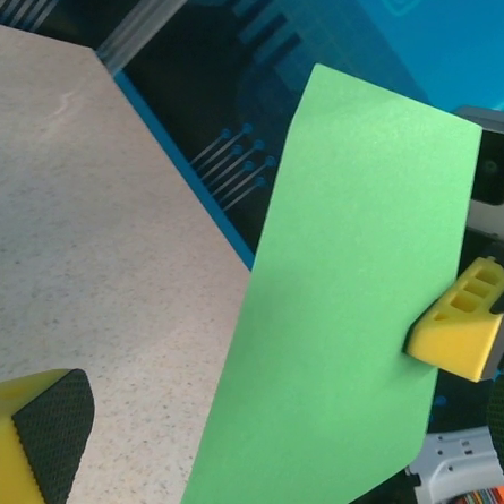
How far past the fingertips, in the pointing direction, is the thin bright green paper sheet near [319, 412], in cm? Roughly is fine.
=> 4 cm or so.
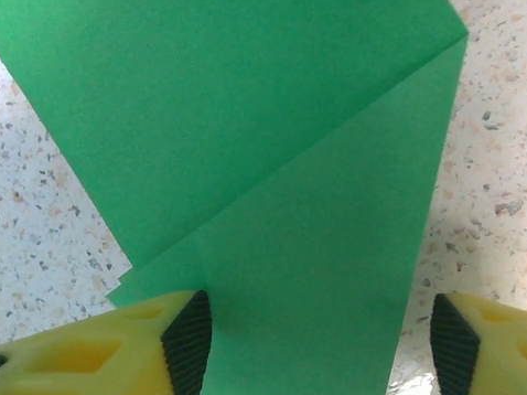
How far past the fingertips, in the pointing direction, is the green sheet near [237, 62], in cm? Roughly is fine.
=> 4 cm or so.
